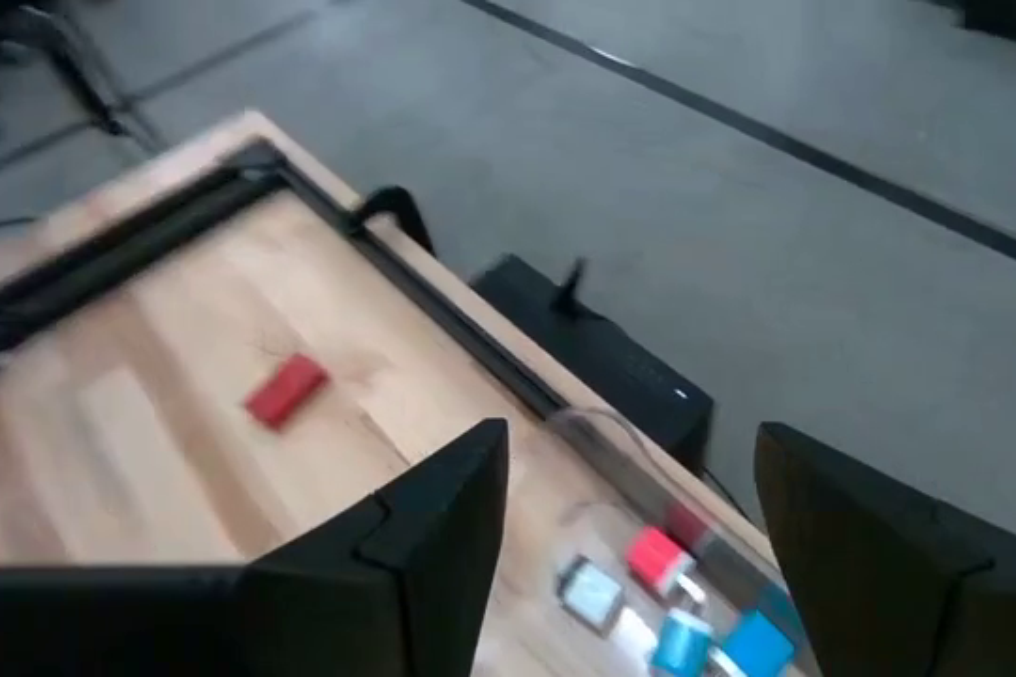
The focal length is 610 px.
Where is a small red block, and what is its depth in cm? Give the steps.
Location: (301, 377)
Endpoints: (259, 418), (313, 363)
Size in the image = sqrt((313 - 259)**2 + (418 - 363)**2) = 77 px
True size ~ 6.1 cm
Distance = focal length * true size / size in the image = 610 * 6.1 / 77 = 48.3 cm
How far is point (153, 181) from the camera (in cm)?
71.4
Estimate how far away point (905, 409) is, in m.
1.424
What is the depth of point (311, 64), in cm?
255.5
